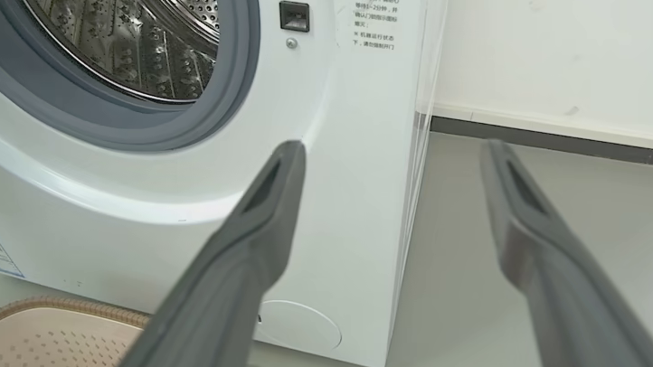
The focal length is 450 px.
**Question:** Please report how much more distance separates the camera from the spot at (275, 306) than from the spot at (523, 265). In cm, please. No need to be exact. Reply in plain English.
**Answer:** Just about 48 centimetres.

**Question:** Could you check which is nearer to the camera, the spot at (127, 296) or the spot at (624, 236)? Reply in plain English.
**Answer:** The spot at (127, 296) sits closer.

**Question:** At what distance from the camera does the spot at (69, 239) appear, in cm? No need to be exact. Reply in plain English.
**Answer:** Looks like 60 centimetres.

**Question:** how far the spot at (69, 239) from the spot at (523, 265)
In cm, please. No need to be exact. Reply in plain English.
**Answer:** Roughly 63 centimetres.

